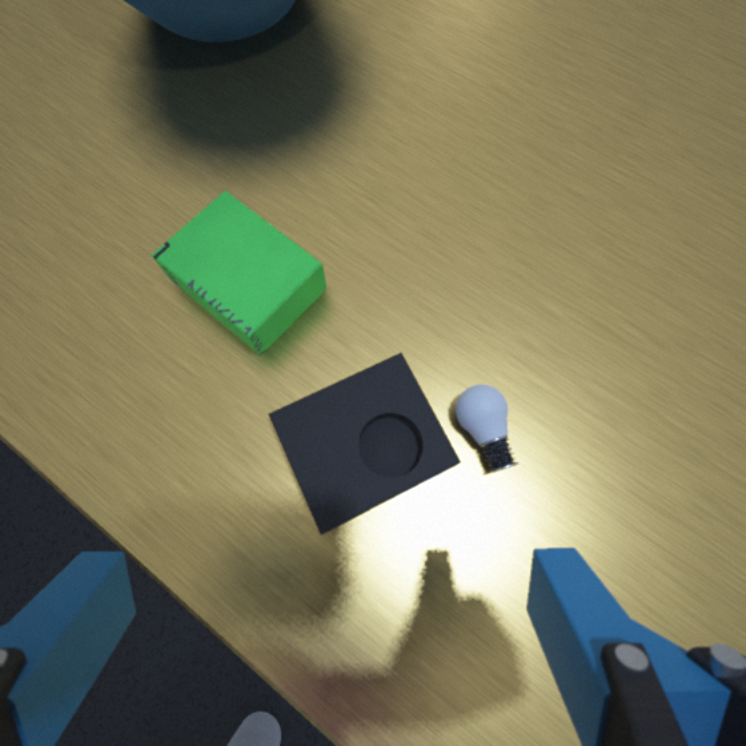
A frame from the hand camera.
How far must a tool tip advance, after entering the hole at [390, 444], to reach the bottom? ~0.9 cm
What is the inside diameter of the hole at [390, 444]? ~2.6 cm
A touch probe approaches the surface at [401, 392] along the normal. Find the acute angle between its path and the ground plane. ~90 deg
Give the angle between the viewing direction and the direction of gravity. ~18 deg
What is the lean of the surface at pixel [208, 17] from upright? ~34 deg
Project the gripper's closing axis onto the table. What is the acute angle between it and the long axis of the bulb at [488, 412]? ~73 deg
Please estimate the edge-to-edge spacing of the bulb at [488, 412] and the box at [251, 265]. ~8.0 cm
